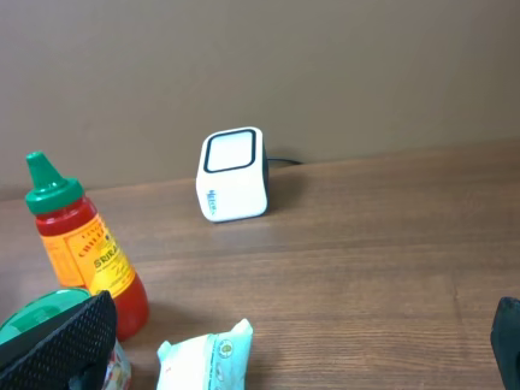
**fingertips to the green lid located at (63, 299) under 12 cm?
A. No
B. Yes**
A. No

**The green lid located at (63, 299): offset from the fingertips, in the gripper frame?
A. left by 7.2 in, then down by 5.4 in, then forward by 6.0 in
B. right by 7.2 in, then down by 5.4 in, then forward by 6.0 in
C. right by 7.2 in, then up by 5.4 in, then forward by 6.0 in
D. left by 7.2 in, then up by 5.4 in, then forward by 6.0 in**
A. left by 7.2 in, then down by 5.4 in, then forward by 6.0 in

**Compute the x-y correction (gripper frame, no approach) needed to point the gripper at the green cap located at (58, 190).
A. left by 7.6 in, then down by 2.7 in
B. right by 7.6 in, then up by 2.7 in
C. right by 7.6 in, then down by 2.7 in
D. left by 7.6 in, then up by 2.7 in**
A. left by 7.6 in, then down by 2.7 in

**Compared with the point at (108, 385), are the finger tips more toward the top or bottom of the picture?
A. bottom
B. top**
B. top

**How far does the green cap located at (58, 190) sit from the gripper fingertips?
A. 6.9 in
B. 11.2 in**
B. 11.2 in

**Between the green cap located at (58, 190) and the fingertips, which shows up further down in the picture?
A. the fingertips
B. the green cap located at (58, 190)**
A. the fingertips

